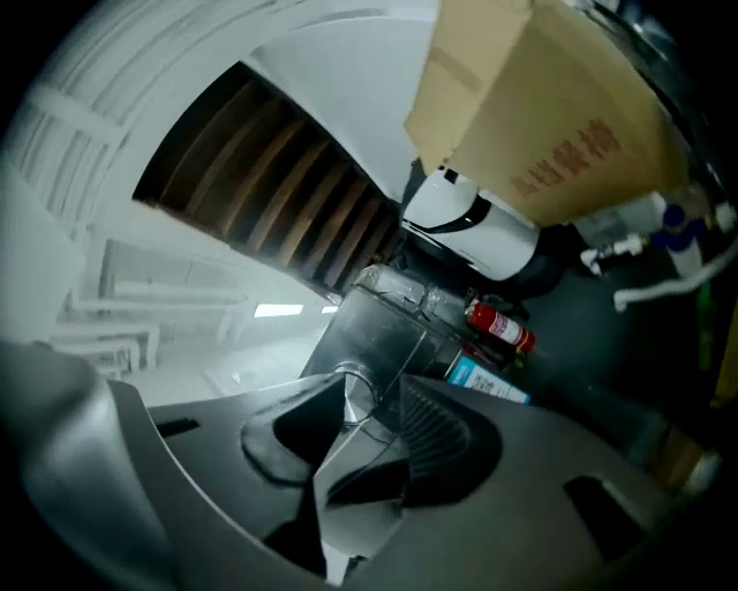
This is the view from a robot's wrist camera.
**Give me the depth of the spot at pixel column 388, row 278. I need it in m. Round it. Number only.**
1.1

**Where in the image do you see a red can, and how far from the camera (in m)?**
column 499, row 327, 0.8 metres

